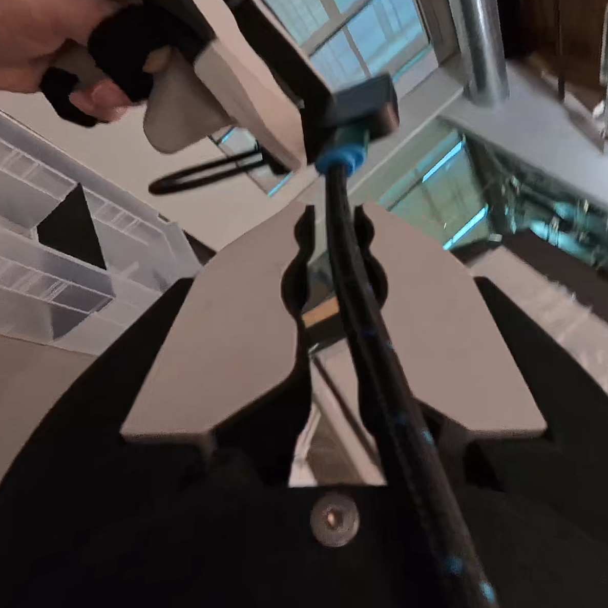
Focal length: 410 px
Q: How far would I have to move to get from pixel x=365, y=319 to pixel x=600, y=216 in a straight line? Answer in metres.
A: Roughly 4.049 m in a straight line.
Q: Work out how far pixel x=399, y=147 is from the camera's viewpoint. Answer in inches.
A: The camera is 132.9 in from pixel x=399, y=147.
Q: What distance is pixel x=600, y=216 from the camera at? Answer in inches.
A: Approximately 125.3 in.
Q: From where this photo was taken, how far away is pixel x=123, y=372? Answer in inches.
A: That's 3.1 in.
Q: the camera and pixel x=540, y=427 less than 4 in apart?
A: Yes
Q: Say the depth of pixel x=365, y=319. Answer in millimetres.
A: Around 81 mm.
